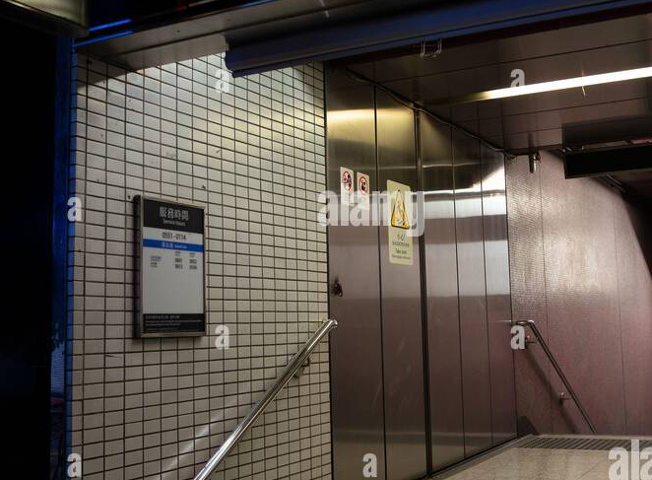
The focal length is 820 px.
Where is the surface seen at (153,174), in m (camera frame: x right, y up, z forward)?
(-0.70, 0.26, 3.38)

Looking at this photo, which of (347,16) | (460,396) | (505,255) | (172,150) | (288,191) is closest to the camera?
(347,16)

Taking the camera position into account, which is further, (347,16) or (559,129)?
(559,129)

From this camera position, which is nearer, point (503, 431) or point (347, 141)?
point (347, 141)

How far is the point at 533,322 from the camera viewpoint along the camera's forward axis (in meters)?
7.03

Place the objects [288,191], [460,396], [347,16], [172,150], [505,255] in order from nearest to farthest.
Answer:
[347,16], [172,150], [288,191], [460,396], [505,255]

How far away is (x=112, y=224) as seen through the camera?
315 centimetres

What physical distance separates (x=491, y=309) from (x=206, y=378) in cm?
345

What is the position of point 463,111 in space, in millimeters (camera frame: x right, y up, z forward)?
(996, 924, 5907)

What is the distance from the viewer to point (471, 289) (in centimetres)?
617

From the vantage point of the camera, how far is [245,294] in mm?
3835

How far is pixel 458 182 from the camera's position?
20.3 ft

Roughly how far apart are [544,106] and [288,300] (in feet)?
8.29

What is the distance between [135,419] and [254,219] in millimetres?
1175

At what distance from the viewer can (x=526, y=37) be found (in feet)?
13.5

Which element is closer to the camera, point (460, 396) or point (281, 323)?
point (281, 323)

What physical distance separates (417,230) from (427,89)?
3.08 feet

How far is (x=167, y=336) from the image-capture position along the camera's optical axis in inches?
131

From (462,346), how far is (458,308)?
0.28 meters

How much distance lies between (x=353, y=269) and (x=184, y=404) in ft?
5.20

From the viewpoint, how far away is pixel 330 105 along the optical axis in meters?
4.67

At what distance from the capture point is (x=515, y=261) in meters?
7.01

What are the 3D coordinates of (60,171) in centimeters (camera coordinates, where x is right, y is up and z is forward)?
(-96, 25, 304)
